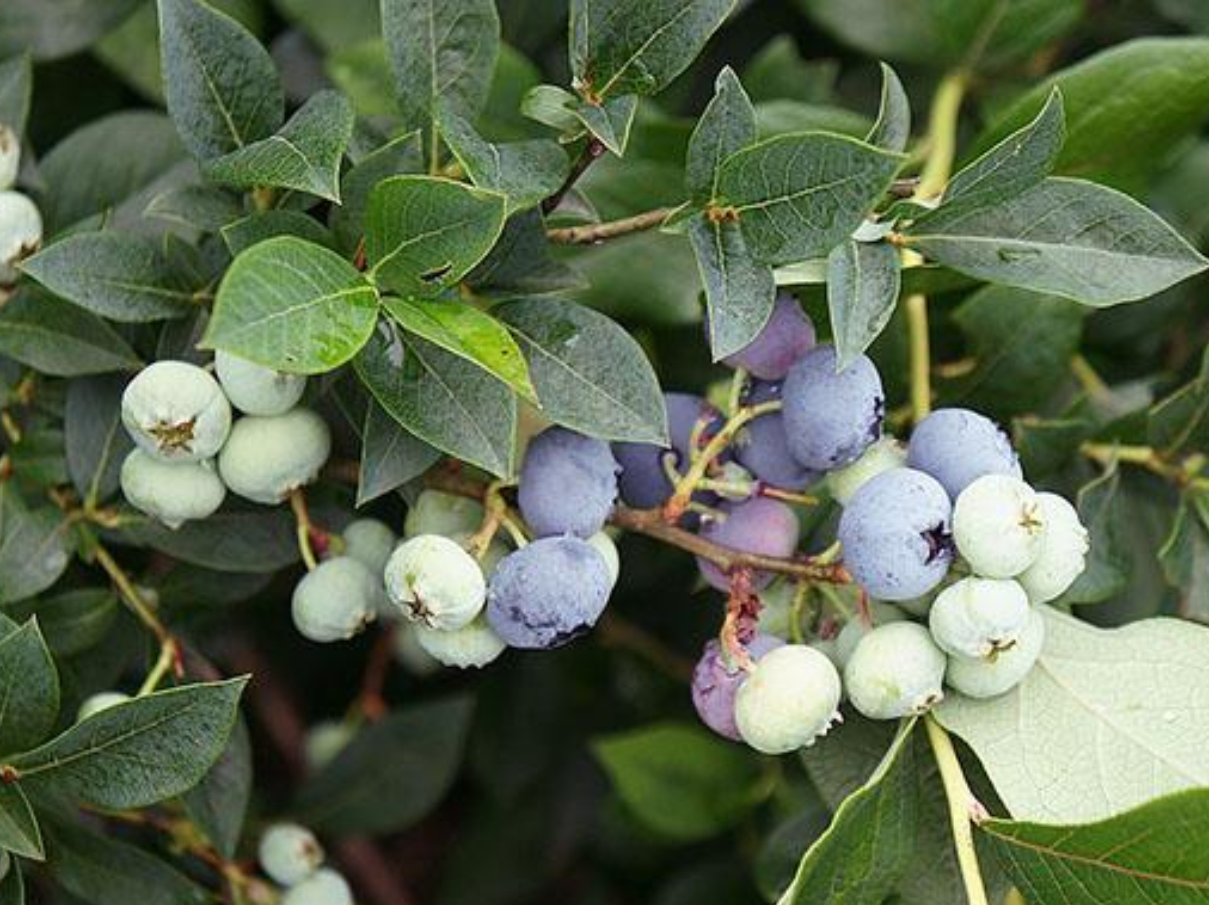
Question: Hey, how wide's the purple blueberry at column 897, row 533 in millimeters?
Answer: Approximately 14 mm

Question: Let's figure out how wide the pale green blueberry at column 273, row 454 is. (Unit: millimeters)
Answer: Approximately 13 mm

